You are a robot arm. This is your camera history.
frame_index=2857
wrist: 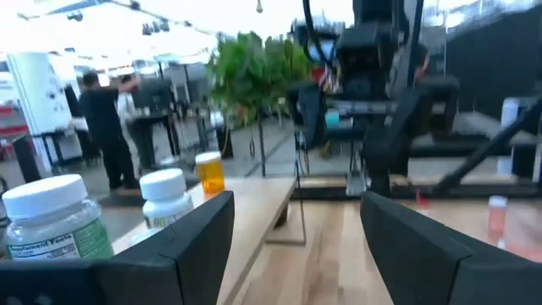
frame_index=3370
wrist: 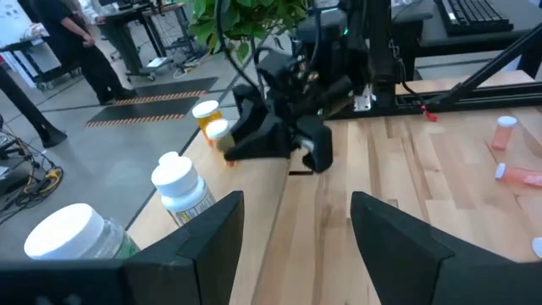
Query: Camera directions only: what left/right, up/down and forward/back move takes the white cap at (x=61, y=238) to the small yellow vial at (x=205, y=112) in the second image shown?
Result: Right: 48 millimeters / up: 129 millimeters / forward: 243 millimeters.
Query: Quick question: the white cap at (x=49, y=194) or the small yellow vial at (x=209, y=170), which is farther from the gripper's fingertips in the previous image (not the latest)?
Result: The small yellow vial.
